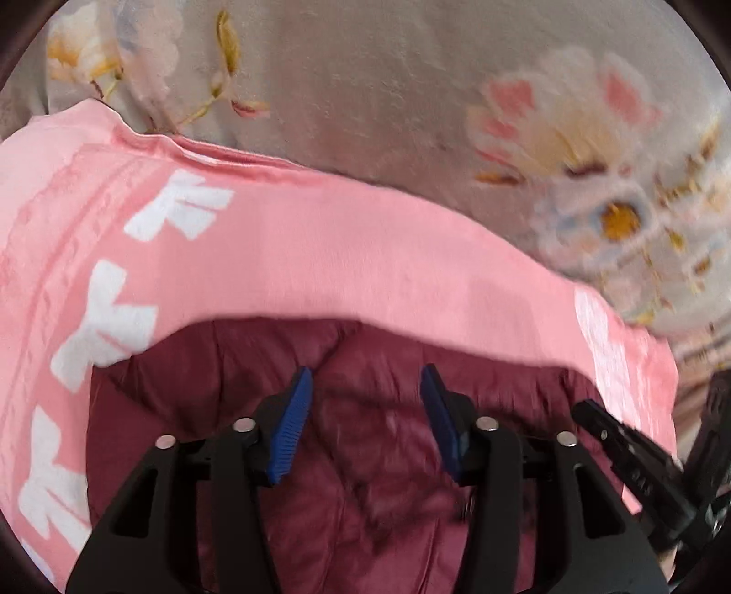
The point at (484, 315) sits 252 mm from the camera.
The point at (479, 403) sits 200 mm from the camera.
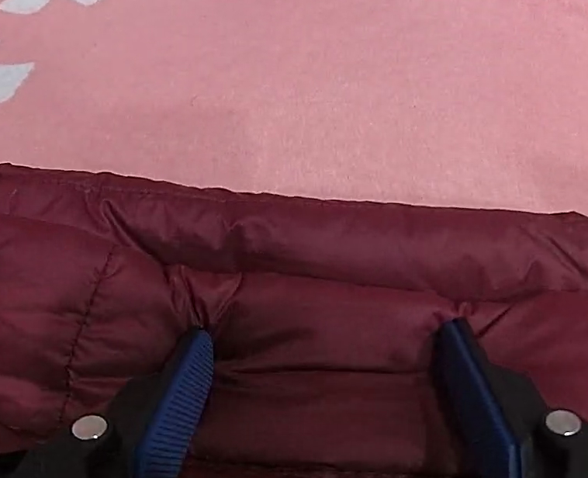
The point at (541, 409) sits 76 mm from the camera.
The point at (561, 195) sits 197 mm from the camera.
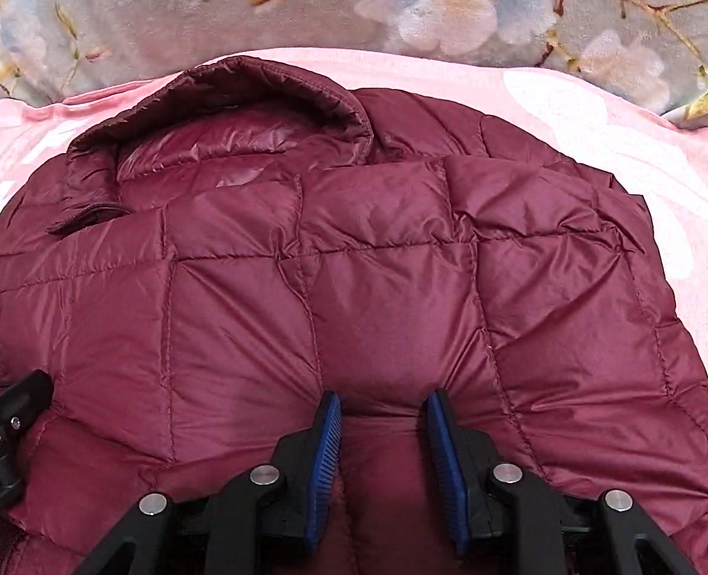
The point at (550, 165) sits 182 mm from the camera.
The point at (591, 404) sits 94 mm from the camera.
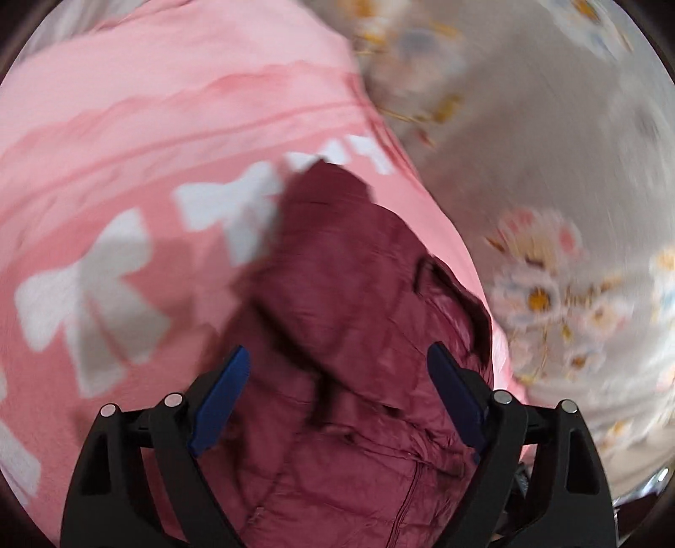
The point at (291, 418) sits 157 mm from the camera.
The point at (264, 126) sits 263 mm from the camera.
